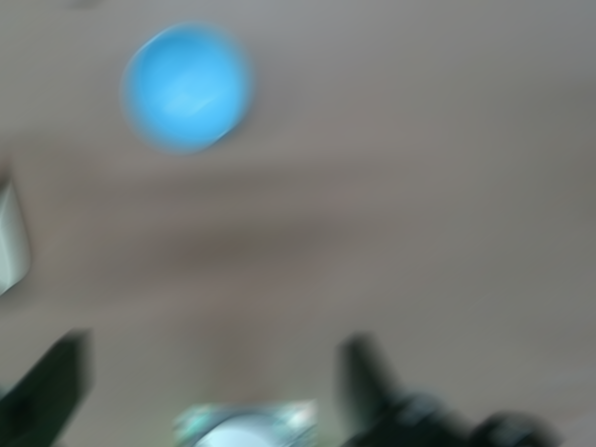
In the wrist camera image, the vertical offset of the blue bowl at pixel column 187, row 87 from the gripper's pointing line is 14.5 cm up.
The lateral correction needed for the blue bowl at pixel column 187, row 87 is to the left.
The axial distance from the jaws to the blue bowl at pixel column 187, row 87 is 38.6 cm.
